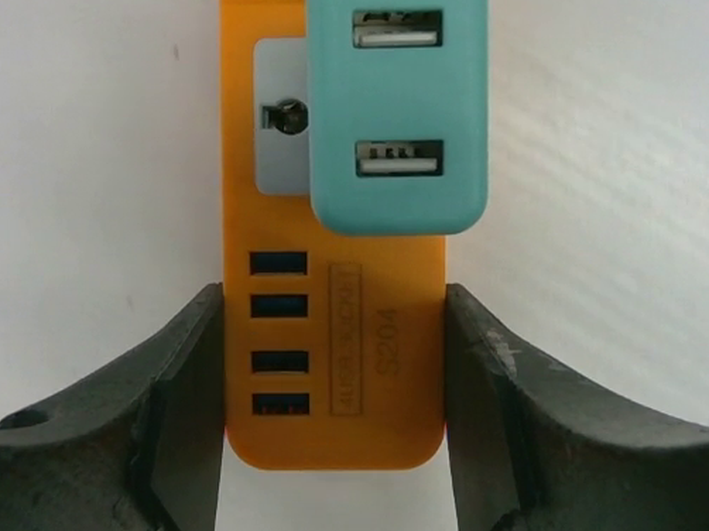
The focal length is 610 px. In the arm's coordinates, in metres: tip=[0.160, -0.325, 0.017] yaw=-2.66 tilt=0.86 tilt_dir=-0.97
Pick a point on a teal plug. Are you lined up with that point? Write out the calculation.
Teal plug: pixel (393, 0)
Where the gripper would land, going straight down: (338, 297)
Offset right in the picture ≈ 0.016 m
Offset up in the picture ≈ 0.055 m
Picture right, in the arm's axes = (cos(yaw), sin(yaw)) = (cos(-2.66), sin(-2.66)) = (-0.886, -0.463)
Picture up, in the arm's axes = (-sin(yaw), cos(yaw)) = (0.463, -0.886)
Move = offset right * picture right + offset up * picture up = 0.016 * (-0.886, -0.463) + 0.055 * (0.463, -0.886) = (0.011, -0.056) m
Target = tip + move = (0.160, -0.325) + (0.011, -0.056) = (0.171, -0.381) m
Distance to move = sqrt(0.011^2 + (-0.056)^2) = 0.057 m
Lined up (within 0.02 m)? 0.057 >= 0.02, so no
